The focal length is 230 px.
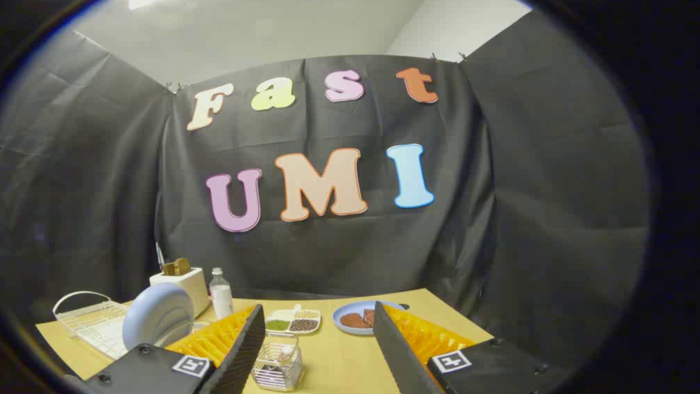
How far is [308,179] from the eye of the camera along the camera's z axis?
37.91 inches

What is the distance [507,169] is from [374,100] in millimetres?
725

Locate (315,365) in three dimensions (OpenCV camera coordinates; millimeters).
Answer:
(-57, 382, 330)

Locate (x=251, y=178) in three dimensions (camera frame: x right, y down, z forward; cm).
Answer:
(-43.8, -10.4, 95.6)

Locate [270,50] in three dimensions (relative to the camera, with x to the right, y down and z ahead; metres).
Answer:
(-0.499, -1.193, 1.198)

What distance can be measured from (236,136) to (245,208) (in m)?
0.416

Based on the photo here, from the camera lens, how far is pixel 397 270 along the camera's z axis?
875 millimetres

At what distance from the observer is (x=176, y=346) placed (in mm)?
62

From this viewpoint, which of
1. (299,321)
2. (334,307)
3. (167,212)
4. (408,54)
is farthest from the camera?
(408,54)

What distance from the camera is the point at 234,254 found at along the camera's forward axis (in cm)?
91.0

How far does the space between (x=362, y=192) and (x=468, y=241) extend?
1.701ft

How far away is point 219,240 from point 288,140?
0.621 m

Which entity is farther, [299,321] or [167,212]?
[167,212]

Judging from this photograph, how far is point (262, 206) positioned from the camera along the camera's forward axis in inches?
37.17

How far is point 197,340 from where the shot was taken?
74mm

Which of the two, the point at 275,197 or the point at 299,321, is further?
the point at 275,197

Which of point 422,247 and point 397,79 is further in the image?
point 397,79

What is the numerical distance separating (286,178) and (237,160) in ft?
0.883

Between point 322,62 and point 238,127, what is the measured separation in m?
0.643

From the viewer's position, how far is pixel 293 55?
1245 millimetres

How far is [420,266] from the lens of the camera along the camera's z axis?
0.856m

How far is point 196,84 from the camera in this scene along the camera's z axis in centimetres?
103.4

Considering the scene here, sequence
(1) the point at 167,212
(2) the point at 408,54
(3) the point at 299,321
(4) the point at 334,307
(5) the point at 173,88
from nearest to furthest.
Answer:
(3) the point at 299,321
(4) the point at 334,307
(1) the point at 167,212
(5) the point at 173,88
(2) the point at 408,54
